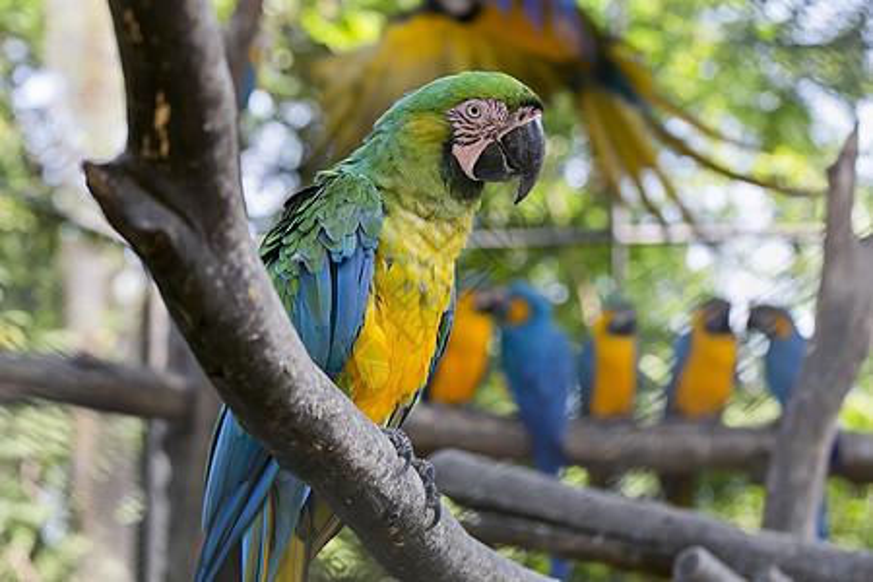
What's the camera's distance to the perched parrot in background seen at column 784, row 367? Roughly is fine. 373 centimeters
